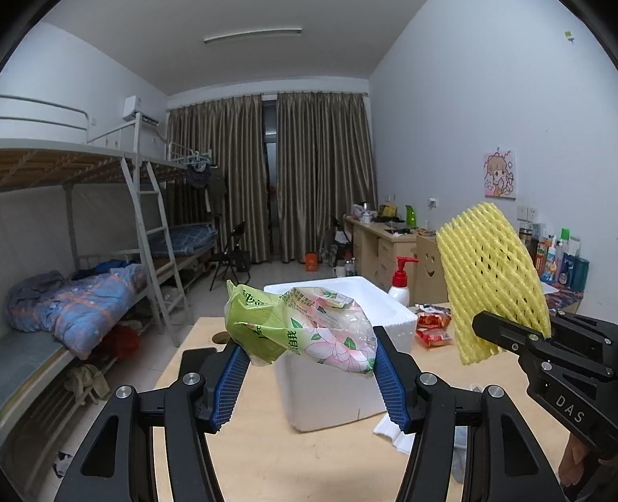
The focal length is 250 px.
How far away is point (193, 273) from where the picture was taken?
2.875 m

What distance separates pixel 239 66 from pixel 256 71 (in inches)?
12.31

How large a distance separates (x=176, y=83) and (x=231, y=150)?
1583mm

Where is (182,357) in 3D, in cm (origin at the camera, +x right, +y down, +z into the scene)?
(-25.2, 20.8, 40.6)

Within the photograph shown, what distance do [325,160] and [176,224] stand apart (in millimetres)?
2533

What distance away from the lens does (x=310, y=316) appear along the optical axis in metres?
0.098

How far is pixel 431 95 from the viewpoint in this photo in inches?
67.18

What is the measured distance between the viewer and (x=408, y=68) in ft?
6.492

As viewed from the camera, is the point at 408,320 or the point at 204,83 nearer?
the point at 408,320

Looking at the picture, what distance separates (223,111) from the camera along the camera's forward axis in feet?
10.632

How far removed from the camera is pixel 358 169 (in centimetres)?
354.7

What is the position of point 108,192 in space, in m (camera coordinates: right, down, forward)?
(-2.307, -0.728, 2.076)

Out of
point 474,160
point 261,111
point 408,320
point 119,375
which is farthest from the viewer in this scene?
point 261,111

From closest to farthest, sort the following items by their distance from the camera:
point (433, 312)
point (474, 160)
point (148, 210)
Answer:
point (433, 312), point (474, 160), point (148, 210)

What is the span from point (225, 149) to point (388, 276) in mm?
2996

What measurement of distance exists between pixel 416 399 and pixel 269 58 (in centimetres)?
381.2

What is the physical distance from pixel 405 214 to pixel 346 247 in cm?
86.5

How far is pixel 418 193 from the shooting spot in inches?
90.28

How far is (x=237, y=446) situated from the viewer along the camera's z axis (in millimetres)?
236

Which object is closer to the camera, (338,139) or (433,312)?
(433,312)

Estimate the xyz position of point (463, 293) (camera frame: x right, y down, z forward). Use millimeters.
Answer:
(110, 29, 148)

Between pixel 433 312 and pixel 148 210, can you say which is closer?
pixel 433 312

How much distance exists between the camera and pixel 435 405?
2.20 inches
